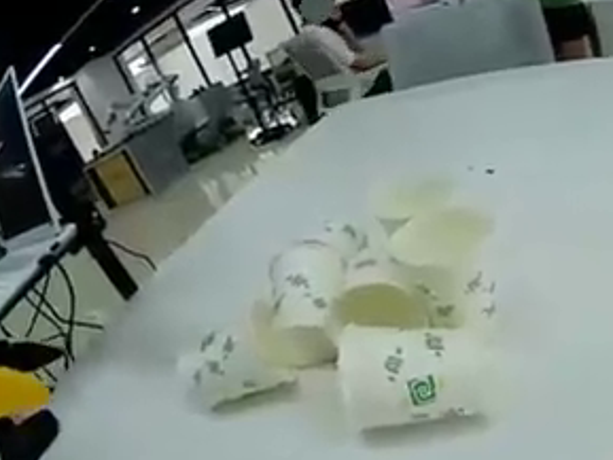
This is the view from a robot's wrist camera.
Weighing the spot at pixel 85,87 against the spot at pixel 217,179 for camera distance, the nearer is the spot at pixel 217,179.
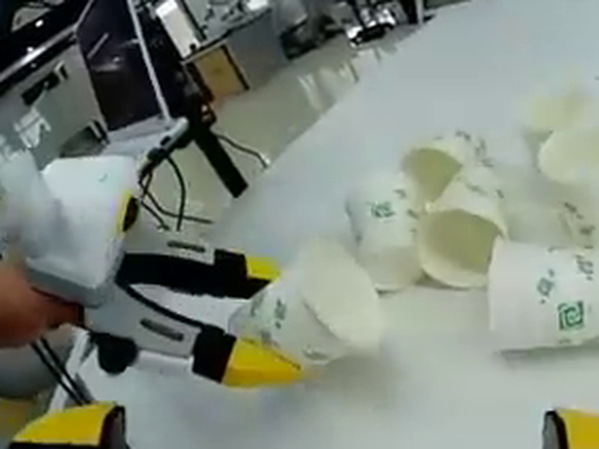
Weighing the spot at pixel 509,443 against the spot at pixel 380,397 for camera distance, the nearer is the spot at pixel 509,443.
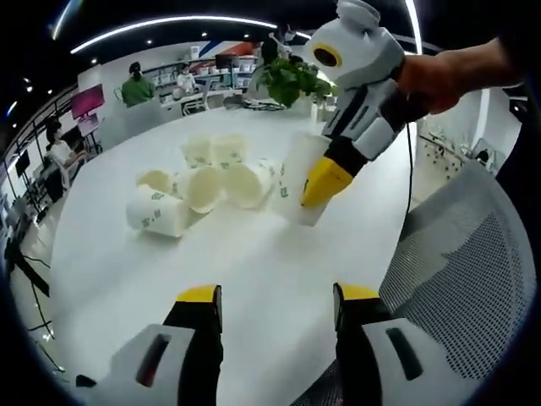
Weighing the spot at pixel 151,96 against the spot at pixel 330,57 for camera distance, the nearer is the spot at pixel 330,57.
